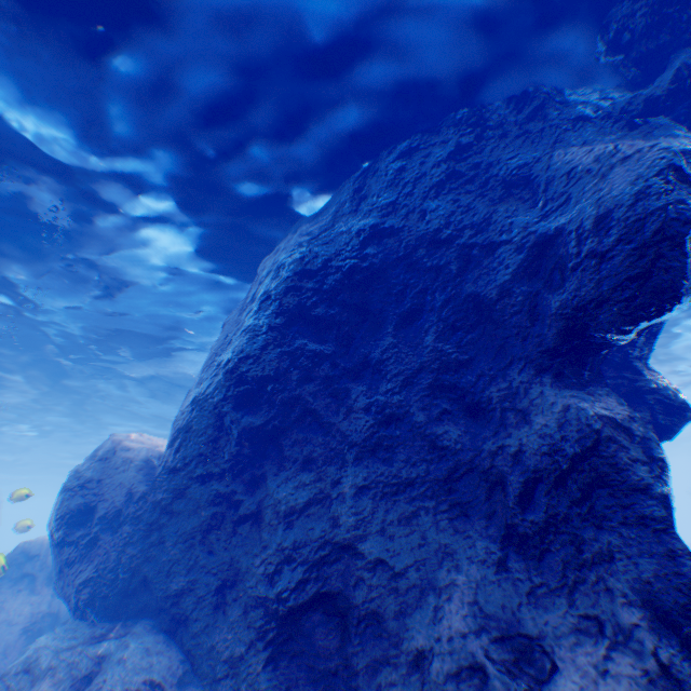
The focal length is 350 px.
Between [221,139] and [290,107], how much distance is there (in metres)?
1.47

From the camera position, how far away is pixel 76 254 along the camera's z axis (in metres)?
8.88

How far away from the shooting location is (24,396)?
677 inches

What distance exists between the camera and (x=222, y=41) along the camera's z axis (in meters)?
5.21

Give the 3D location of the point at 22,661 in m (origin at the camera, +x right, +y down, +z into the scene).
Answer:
(-5.44, 5.32, 5.82)

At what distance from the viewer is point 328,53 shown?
17.7ft

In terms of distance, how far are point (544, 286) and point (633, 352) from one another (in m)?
2.49

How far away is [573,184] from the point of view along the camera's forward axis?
4906 mm

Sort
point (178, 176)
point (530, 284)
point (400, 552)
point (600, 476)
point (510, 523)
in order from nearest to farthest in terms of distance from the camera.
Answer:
point (600, 476) < point (510, 523) < point (400, 552) < point (530, 284) < point (178, 176)

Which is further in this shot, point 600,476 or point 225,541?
point 225,541

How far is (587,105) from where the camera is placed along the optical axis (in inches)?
226

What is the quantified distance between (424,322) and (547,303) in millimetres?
1887

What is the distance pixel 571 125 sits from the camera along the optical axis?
18.7 ft

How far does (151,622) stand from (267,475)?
3.59 m

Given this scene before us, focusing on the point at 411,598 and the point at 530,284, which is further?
the point at 530,284

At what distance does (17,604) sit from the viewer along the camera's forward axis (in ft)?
31.3

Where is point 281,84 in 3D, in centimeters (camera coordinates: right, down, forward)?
(-107, -434, 575)

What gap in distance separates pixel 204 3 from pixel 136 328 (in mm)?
10060

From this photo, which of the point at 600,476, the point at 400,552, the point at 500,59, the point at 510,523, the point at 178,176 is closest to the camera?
the point at 600,476

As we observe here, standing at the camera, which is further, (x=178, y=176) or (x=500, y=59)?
(x=178, y=176)

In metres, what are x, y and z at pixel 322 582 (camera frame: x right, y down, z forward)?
(-0.32, 3.27, 4.77)

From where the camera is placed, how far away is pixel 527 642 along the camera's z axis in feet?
12.0

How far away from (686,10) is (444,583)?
8259mm
